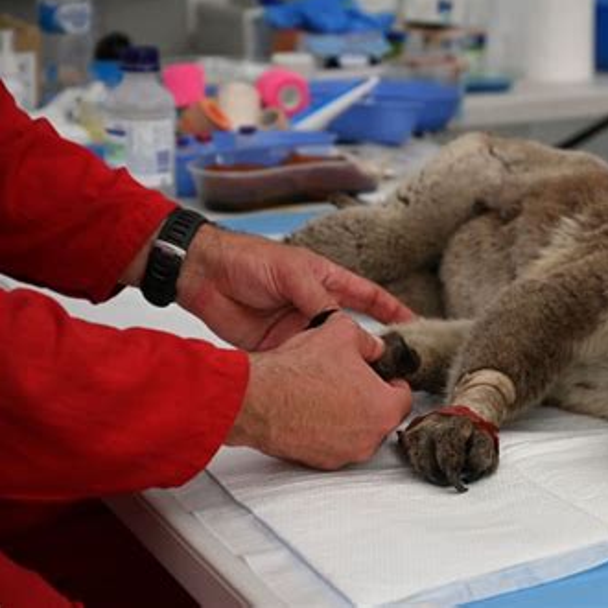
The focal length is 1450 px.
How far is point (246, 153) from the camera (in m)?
2.468
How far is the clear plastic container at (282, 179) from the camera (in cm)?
238.3
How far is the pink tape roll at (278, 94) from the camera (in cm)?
272.1
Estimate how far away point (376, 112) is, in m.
2.824
